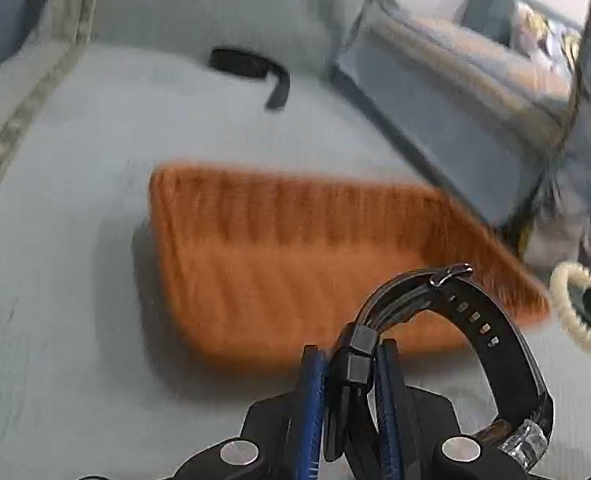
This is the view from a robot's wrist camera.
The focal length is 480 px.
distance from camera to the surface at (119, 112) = 62 cm
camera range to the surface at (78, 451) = 22 cm
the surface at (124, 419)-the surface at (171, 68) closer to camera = the surface at (124, 419)
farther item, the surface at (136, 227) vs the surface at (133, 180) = the surface at (133, 180)
